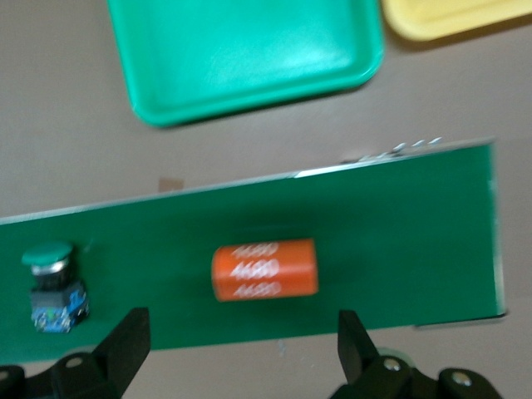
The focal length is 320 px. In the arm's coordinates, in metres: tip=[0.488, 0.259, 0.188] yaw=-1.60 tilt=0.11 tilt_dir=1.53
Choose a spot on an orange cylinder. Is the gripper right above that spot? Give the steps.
Orange cylinder: pixel (276, 269)
Spot straight below the gripper: (266, 263)
Gap right in the image ≈ 0.008 m
Gap up in the image ≈ -0.005 m
Image right, in the arm's axes = (cos(yaw), sin(yaw)) = (cos(-1.60), sin(-1.60)) = (-0.029, -1.000)
Image up, in the arm's axes = (-sin(yaw), cos(yaw)) = (1.000, -0.029)
Move = gap right × image right + gap up × image up = 0.008 × (-0.029, -1.000) + (-0.005) × (1.000, -0.029) = (-0.005, -0.008) m
Target = tip + move = (0.488, 0.259) + (-0.005, -0.008) = (0.483, 0.251) m
Length of the move = √((-0.005)² + (-0.008)²) = 0.009 m
Lined up (within 0.02 m)? 0.009 < 0.02, so yes
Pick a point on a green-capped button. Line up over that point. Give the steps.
Green-capped button: pixel (51, 253)
Spot straight below the gripper: (266, 263)
Gap right in the image ≈ -0.208 m
Gap up in the image ≈ -0.002 m
Image right, in the arm's axes = (cos(yaw), sin(yaw)) = (cos(-1.60), sin(-1.60)) = (-0.029, -1.000)
Image up, in the arm's axes = (-sin(yaw), cos(yaw)) = (1.000, -0.029)
Move = gap right × image right + gap up × image up = -0.208 × (-0.029, -1.000) + (-0.002) × (1.000, -0.029) = (0.004, 0.208) m
Target = tip + move = (0.488, 0.259) + (0.004, 0.208) = (0.492, 0.467) m
Length of the move = √(0.004² + 0.208²) = 0.208 m
Lined up before moving (within 0.02 m)? 0.208 ≥ 0.02, so no
